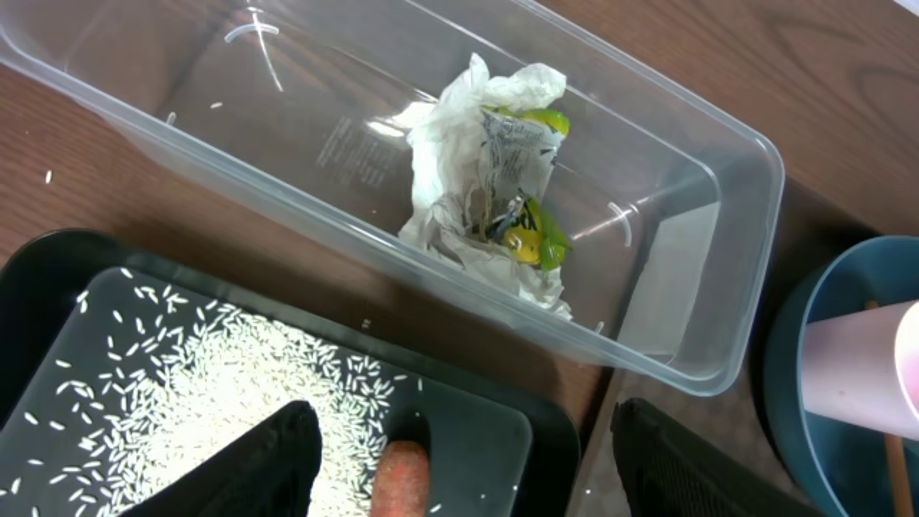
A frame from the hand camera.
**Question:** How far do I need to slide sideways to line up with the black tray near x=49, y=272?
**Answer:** left by 189 mm

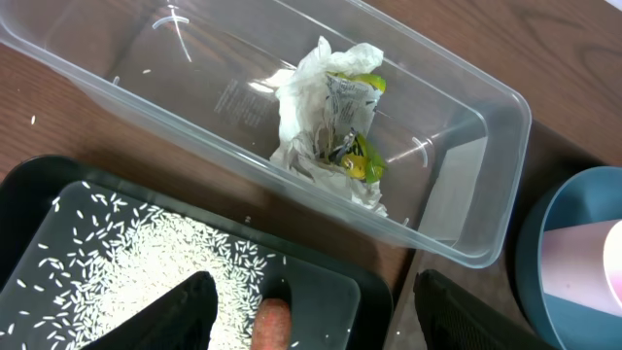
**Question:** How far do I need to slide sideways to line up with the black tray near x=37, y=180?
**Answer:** left by 187 mm

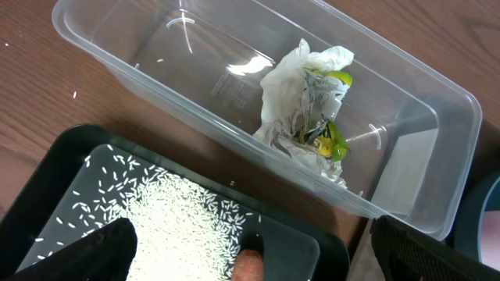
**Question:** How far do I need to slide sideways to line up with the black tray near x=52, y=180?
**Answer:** left by 171 mm

